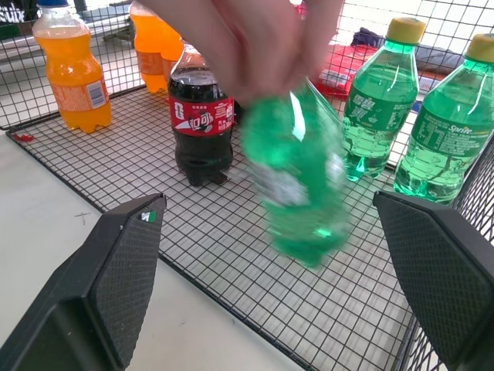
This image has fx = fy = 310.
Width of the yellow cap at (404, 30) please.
About 3 cm
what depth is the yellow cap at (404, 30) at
About 25 cm
